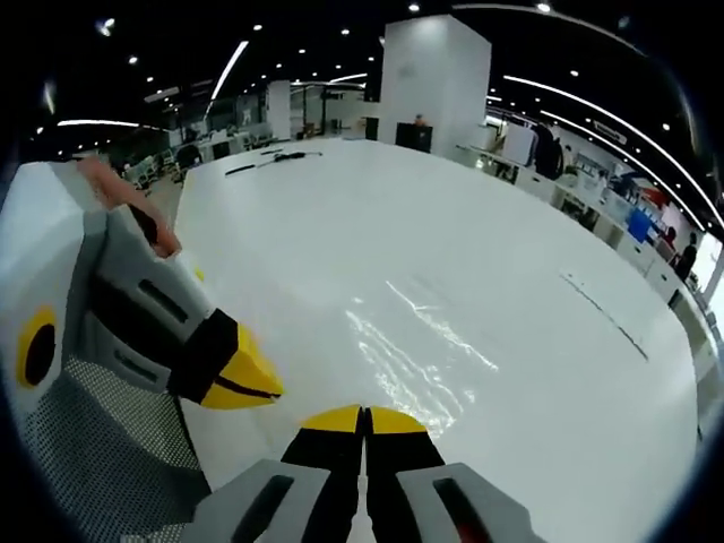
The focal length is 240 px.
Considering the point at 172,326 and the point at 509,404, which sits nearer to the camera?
the point at 172,326

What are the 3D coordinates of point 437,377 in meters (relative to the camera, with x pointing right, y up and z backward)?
(0.066, -0.082, -0.197)

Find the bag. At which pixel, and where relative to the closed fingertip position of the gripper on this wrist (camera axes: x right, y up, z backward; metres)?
(413, 362), offset (0.035, -0.015, -0.081)

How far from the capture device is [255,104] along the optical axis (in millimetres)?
3537

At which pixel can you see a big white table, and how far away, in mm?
(498, 375), 197 mm

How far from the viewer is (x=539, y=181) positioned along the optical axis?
55.16 inches

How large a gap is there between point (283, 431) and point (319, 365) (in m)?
0.07

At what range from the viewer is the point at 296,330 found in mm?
230

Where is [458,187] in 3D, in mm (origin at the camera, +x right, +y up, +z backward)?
(297, 308, -656)

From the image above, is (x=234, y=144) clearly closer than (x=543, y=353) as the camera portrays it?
No

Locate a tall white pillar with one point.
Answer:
[434, 74]

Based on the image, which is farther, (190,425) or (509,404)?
(509,404)

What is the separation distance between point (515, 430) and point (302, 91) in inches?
226.45

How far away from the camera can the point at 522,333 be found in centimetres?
23.6

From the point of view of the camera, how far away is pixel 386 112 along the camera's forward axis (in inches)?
73.69

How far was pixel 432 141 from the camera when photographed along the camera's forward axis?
1.81 m

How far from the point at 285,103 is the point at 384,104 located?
333.0cm

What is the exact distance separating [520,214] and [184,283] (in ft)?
2.41

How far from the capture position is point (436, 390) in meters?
0.19

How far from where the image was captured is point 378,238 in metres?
0.37
